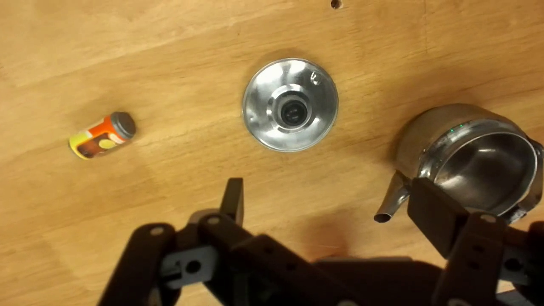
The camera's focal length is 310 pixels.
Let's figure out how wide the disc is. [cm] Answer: 9.4 cm
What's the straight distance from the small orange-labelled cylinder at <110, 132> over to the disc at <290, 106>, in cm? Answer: 16.6 cm
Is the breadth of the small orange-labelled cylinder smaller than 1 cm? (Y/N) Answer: N
